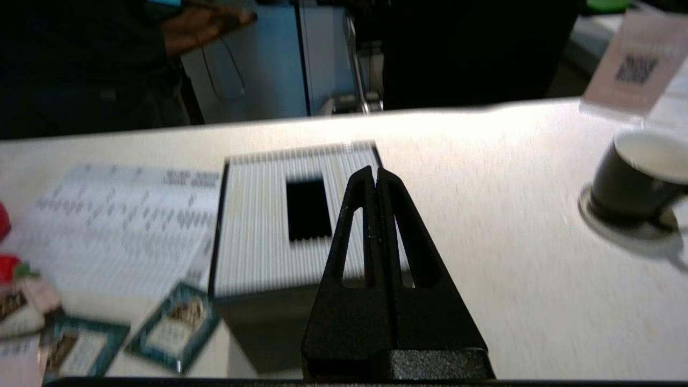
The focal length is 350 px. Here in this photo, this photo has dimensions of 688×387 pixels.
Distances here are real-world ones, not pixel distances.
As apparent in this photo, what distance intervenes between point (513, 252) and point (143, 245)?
0.442 m

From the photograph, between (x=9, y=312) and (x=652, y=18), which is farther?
(x=652, y=18)

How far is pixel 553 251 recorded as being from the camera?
40.5cm

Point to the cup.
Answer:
[629,183]

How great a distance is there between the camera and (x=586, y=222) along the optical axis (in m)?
0.434

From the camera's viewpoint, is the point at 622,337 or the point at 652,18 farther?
the point at 652,18

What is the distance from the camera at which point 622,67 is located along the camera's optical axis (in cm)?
56.5

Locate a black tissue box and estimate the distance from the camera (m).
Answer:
(293, 215), 0.256 m

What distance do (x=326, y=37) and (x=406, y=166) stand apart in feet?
4.595

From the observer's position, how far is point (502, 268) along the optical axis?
0.391 metres

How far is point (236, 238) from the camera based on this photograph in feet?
0.781

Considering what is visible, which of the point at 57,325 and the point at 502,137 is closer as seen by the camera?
the point at 57,325

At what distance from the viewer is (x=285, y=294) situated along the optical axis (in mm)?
216

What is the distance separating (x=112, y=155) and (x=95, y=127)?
0.175 metres

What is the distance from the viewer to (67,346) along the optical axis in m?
0.324

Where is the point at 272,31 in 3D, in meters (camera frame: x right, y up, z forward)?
(-0.337, 0.762, 1.580)

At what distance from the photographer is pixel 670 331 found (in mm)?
340

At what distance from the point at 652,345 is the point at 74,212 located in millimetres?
681

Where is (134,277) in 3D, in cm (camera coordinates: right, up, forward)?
(-24.1, -8.9, 39.1)
